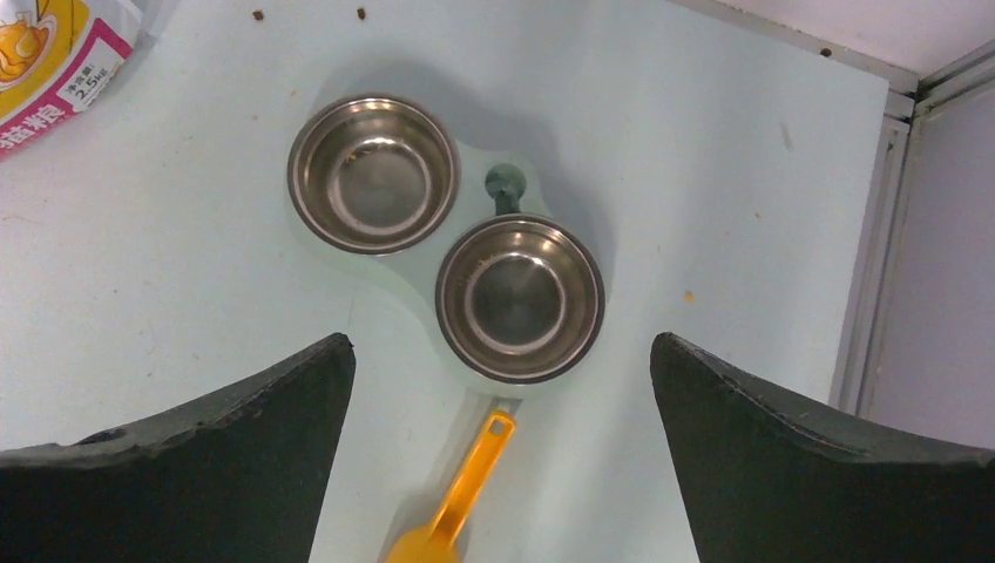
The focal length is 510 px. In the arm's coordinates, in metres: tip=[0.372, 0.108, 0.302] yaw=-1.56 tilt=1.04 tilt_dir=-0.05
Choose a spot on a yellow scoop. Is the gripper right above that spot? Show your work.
Yellow scoop: pixel (419, 542)
Going straight down, the gripper lands at: (474, 353)
Gap right in the image: about -0.043 m
Gap up in the image: about -0.148 m
Image right, in the arm's axes = (cos(yaw), sin(yaw)) = (cos(-1.56), sin(-1.56)) = (0.011, -1.000)
Image up, in the arm's axes = (-sin(yaw), cos(yaw)) = (1.000, 0.011)
Move = gap right * image right + gap up * image up = -0.043 * (0.011, -1.000) + (-0.148) * (1.000, 0.011) = (-0.148, 0.041) m
Target = tip + move = (0.372, 0.108) + (-0.148, 0.041) = (0.224, 0.149) m
Length of the move = sqrt((-0.148)^2 + 0.041^2) = 0.154 m
Lined up (within 0.02 m)? 0.154 >= 0.02, so no
